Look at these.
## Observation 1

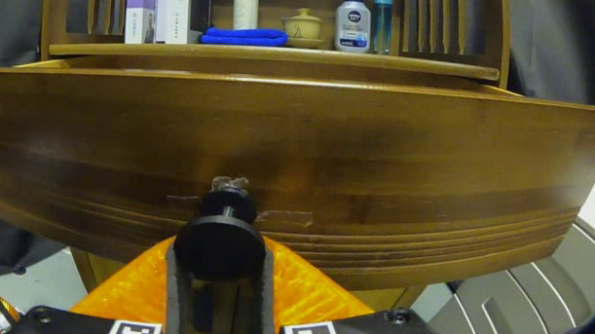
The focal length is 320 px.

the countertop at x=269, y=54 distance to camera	29.1 cm
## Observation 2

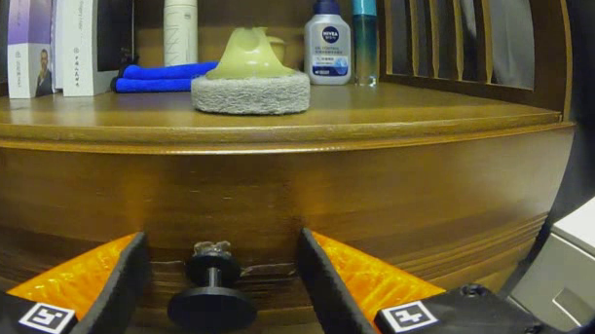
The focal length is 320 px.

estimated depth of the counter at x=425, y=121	16.2 cm
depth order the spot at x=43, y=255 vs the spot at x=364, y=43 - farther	The spot at x=364, y=43
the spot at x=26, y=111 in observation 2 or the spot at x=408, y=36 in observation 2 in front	The spot at x=26, y=111 in observation 2
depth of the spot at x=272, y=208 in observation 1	16.2 cm
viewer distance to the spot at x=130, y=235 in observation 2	13.9 cm
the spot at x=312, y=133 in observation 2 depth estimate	15.0 cm
